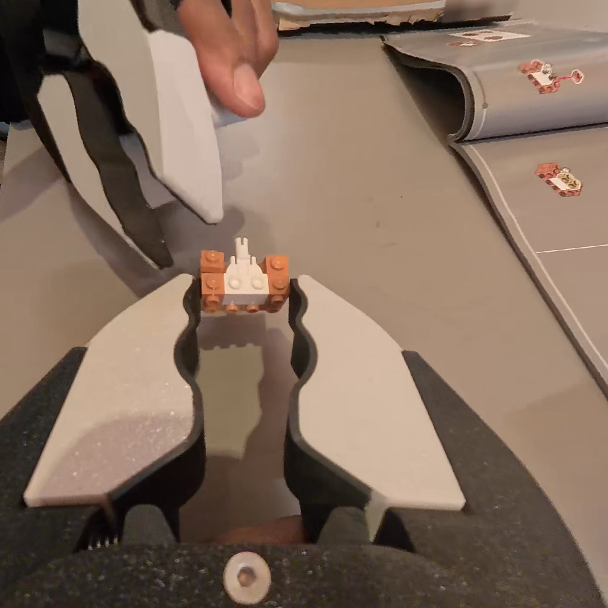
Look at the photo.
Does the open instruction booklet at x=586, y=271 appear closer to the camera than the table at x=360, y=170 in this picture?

yes

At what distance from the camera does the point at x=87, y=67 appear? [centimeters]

15.3 cm

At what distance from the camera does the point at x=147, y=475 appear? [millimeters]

62 mm

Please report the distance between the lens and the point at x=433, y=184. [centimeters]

25.6 cm

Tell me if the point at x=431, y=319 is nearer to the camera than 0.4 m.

yes

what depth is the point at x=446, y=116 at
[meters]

0.296 m

